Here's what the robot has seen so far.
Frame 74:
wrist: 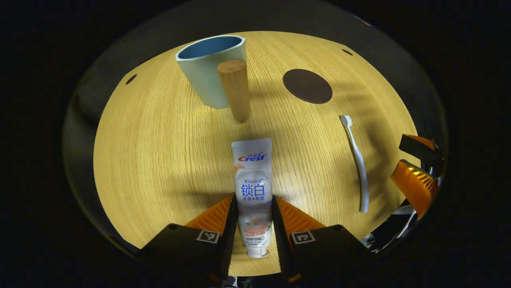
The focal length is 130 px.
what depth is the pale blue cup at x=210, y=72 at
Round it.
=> 11 cm
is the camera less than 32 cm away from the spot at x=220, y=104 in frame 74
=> yes
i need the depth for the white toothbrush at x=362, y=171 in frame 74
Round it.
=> 13 cm
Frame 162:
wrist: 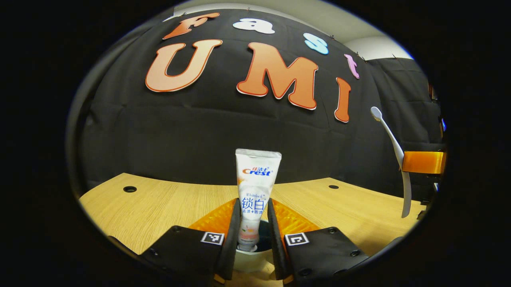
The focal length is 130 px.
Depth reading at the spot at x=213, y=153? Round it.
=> 47 cm
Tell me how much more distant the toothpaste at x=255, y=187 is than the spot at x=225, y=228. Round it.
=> 3 cm
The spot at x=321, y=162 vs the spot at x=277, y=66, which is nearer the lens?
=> the spot at x=277, y=66
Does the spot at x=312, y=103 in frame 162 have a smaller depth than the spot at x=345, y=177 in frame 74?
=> no
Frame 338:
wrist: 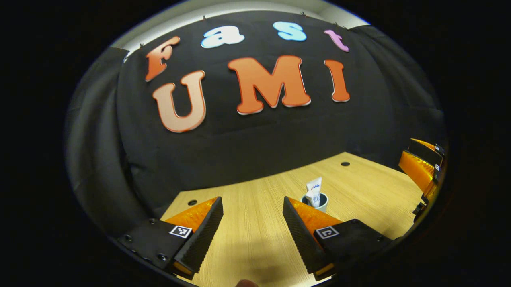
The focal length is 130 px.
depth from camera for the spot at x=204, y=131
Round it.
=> 45 cm
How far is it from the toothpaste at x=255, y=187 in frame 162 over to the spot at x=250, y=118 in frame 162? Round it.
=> 40 cm
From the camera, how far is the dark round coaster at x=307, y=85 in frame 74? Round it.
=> 19 cm
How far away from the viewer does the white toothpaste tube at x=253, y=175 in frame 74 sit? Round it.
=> 13 cm
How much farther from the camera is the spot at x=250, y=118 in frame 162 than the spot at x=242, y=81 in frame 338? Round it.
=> 7 cm
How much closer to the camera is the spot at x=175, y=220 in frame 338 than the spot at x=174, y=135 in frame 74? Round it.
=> 9 cm
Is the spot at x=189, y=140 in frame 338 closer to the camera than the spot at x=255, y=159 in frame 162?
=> no
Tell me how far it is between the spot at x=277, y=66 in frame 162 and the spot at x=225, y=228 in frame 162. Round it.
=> 61 cm
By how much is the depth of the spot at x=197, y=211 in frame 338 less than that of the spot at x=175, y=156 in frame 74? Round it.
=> 6 cm
